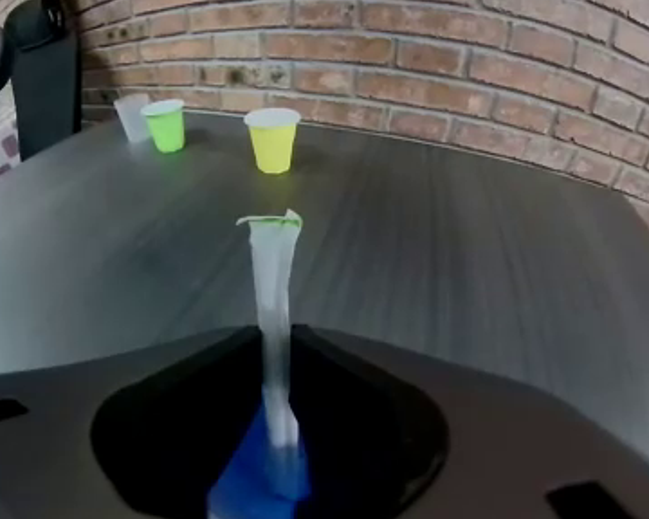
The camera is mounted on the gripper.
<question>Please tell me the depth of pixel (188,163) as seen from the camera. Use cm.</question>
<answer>approx. 36.3 centimeters</answer>
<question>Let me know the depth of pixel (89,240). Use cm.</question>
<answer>approx. 24.2 centimeters</answer>
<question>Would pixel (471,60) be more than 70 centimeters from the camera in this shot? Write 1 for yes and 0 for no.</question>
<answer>0</answer>
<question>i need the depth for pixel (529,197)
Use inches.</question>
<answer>approx. 14.0 inches</answer>
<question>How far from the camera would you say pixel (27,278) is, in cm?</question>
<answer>approx. 19.5 centimeters</answer>
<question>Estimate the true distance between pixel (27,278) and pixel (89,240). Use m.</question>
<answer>approx. 0.082 meters</answer>
